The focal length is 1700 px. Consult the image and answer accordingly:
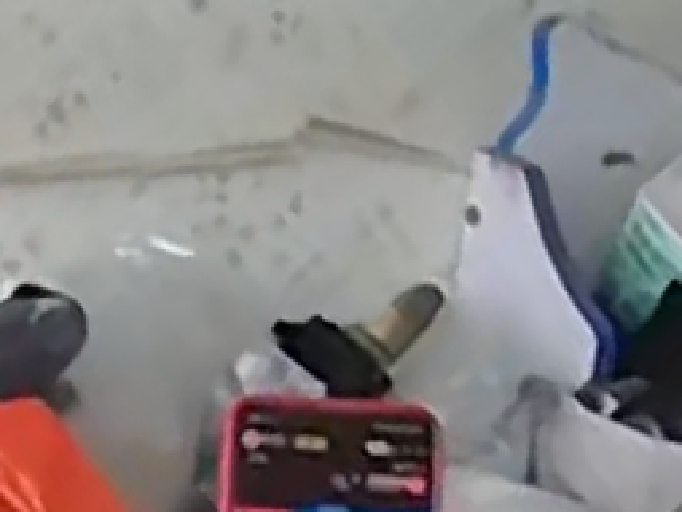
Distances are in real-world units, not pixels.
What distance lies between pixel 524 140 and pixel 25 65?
13.29 inches

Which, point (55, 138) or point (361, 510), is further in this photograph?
point (55, 138)

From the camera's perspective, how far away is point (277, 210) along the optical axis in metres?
0.971

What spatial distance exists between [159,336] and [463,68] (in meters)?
0.301

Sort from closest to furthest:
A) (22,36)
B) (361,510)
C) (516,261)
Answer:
1. (361,510)
2. (22,36)
3. (516,261)

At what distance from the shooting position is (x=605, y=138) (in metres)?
1.081

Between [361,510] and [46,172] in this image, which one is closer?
[361,510]

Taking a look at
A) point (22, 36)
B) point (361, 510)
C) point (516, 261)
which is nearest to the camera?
point (361, 510)

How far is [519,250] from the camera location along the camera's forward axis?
1.007 m

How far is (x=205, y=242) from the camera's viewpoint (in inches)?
37.72

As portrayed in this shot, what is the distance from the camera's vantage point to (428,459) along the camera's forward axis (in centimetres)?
59.4

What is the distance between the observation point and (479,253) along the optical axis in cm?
103.0

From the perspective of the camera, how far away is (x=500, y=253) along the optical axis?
101.6cm

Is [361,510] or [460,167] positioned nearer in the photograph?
[361,510]

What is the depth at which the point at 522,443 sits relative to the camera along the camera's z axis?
3.276 ft

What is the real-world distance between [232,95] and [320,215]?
0.096 meters

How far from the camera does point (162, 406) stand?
0.815 meters

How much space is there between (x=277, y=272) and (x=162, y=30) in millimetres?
167

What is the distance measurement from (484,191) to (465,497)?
27.5 cm

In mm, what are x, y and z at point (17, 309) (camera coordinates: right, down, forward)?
(-143, 24, 749)

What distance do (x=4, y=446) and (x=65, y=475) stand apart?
0.030 metres

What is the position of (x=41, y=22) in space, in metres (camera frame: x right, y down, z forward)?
(-0.151, -0.117, 0.856)

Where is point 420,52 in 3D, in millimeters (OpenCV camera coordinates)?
(46, -119, 1004)
